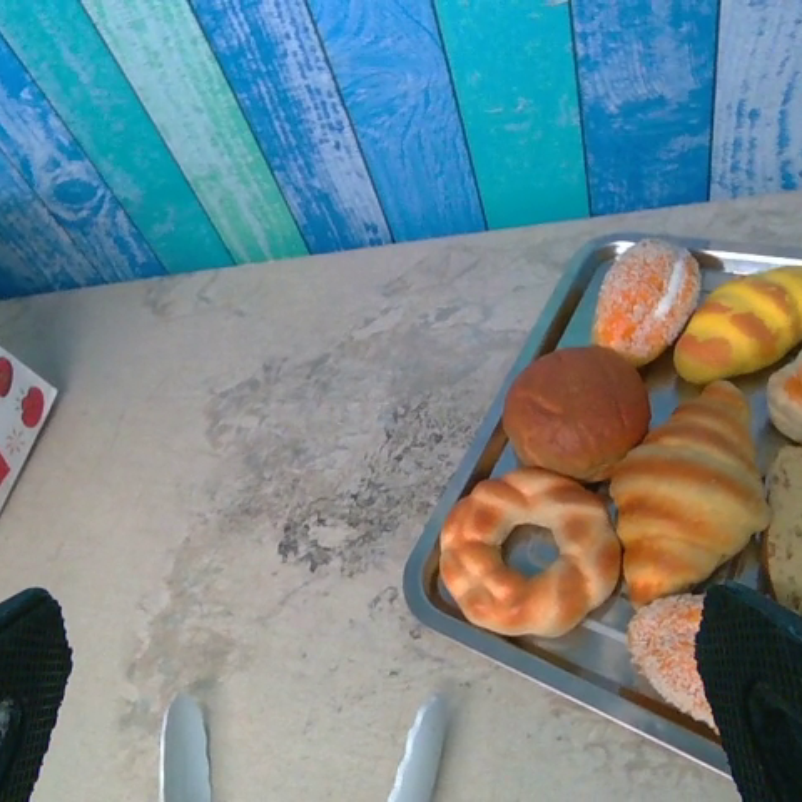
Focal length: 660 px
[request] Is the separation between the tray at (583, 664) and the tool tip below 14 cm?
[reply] No
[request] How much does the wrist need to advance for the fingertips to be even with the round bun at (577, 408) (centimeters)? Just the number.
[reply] 28
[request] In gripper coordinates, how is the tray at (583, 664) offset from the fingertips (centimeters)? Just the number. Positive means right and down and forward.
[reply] (11, 22, 18)
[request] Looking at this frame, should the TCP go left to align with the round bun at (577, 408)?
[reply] No
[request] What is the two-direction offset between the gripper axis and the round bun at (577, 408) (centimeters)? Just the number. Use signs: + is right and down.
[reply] (12, 12)
